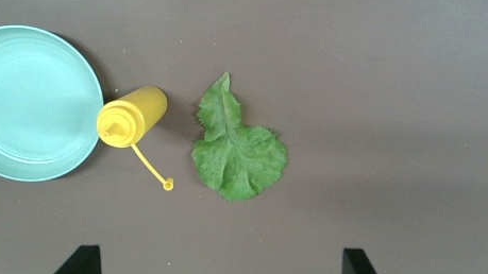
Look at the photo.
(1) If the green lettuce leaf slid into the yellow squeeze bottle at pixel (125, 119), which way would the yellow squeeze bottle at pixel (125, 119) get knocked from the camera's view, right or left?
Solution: Left
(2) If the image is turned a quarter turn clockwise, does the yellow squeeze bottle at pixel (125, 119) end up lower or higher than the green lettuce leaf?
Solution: Higher
